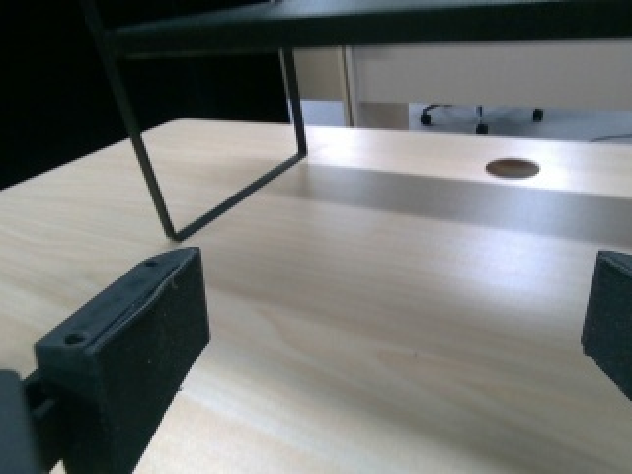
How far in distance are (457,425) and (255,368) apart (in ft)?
0.426

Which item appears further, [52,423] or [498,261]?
[498,261]

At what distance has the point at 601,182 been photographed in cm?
43.1

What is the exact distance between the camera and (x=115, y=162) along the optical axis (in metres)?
0.690

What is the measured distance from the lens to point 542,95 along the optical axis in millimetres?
1324

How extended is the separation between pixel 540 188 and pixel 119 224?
464 millimetres

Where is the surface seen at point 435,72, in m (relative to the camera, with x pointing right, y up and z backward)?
(0.422, 0.581, -1.475)

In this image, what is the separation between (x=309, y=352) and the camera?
0.290 meters

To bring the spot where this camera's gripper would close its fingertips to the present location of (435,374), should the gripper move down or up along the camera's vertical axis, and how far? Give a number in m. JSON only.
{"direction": "down", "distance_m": 0.078}

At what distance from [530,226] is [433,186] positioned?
0.123 meters

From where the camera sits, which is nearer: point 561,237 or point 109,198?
point 561,237

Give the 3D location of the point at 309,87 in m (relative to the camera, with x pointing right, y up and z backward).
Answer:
(-0.024, 0.604, -1.743)

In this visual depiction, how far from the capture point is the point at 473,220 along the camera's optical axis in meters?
0.404

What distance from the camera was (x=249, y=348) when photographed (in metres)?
0.301

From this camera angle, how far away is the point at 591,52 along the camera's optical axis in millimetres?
1194

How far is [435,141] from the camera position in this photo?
1.963 feet

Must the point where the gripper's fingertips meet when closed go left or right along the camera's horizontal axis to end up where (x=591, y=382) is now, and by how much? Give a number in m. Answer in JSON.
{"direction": "right", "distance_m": 0.142}

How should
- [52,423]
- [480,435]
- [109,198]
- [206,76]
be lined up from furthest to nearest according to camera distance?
[206,76]
[109,198]
[480,435]
[52,423]

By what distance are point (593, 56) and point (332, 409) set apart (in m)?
1.403

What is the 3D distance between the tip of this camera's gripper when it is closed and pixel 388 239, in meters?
0.288

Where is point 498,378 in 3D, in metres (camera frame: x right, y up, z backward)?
(0.110, -0.085, -0.249)

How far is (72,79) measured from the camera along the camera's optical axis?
1137mm

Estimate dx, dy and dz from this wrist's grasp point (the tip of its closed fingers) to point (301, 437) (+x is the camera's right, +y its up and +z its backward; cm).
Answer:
(-2.6, -10.4, -12.5)

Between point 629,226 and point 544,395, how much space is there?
220mm

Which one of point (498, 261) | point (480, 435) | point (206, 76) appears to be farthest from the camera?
point (206, 76)

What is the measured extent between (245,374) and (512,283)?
0.206 m

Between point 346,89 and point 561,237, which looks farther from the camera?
point 346,89
